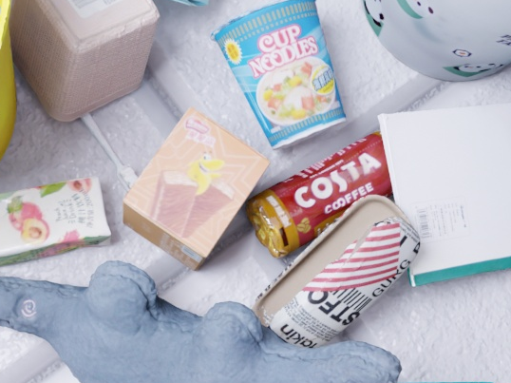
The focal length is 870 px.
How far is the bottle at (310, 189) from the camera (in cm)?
76.0
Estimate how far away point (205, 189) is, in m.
0.670
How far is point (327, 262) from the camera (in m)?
0.691
